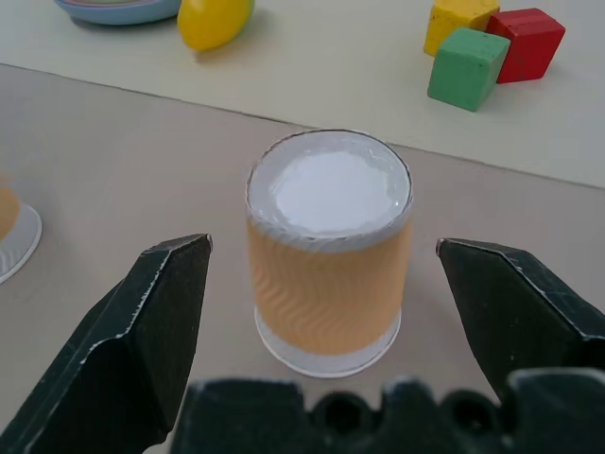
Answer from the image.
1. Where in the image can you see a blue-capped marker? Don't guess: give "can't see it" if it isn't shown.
can't see it
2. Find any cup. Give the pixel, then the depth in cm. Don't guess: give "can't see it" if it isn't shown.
(329, 252), 11.9cm
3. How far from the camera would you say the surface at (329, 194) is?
About 12.8cm.
